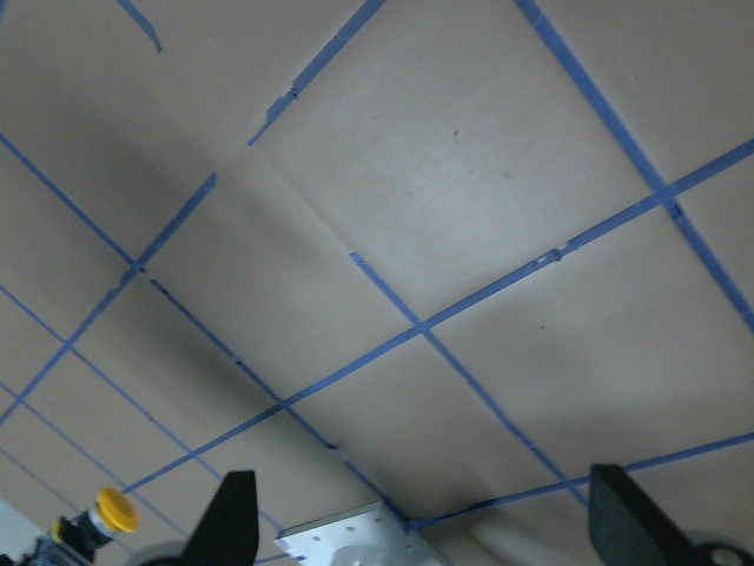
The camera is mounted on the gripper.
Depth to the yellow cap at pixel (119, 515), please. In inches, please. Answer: 20
